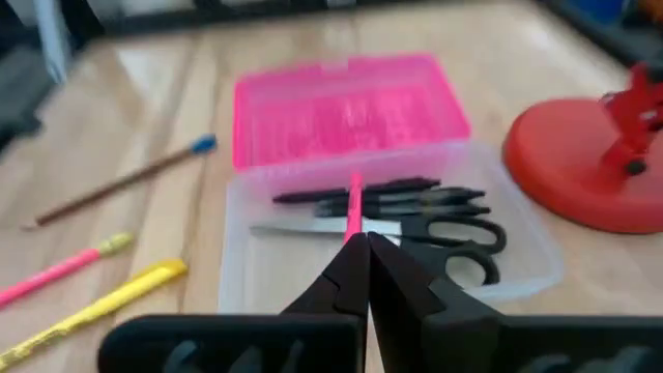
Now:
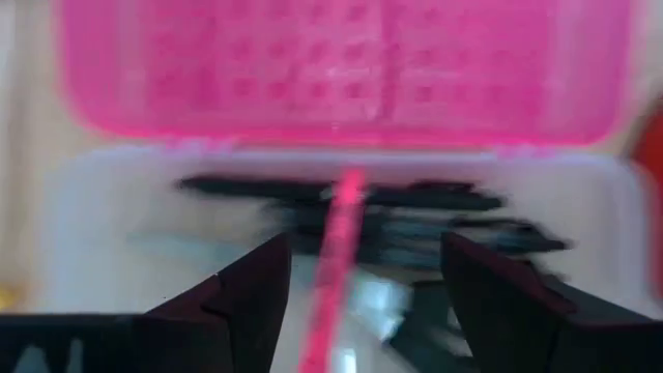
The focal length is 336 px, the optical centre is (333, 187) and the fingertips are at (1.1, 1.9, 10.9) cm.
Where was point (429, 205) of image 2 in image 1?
[401, 190]
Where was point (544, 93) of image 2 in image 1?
[429, 120]
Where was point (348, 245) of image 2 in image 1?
[360, 218]
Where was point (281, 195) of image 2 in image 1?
[323, 197]
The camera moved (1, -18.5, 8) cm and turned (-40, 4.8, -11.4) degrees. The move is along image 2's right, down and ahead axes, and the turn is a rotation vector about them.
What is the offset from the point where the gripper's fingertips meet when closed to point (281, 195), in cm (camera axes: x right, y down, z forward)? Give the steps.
Same point in image 1: (323, 197)
Lens distortion: small
Corrected for the turn = (323, 197) rotated by (40, -4.8, 11.4) degrees = (313, -84)
Shift in y = -84 - 195 = -279 px
Pixels from centre = -84 - 187 = -271 px
Depth = (focal length × move down - pixels from centre × move ahead) / shift = (336 × (-18.5) - (-271) × 8) / (-279) = (-6216 - (-2168)) / (-279) = -4048 / (-279) = 14.5 cm
Right of the camera = (x - centre x) × depth / focal length = (281 - 333) × 14.5 / 336 = -2.2 cm
Down from the camera = (y - centre y) × depth / focal length = (195 - 187) × 14.5 / 336 = 0.3 cm
From the fingertips = (right, down, depth) - fingertips = (-2.2, 0.3, 14.5) - (1.1, 1.9, 10.9) = (-3.3, -1.6, 3.6) cm
Between the fingers? no
